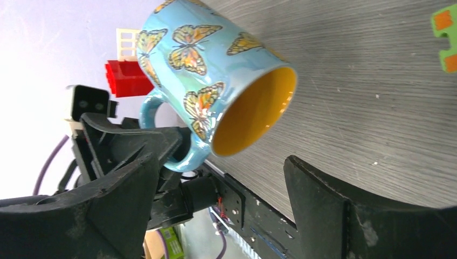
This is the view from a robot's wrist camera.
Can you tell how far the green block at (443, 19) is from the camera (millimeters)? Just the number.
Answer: 131
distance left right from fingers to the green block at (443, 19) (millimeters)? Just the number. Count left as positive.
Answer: -126
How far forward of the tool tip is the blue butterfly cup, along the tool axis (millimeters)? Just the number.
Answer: 33
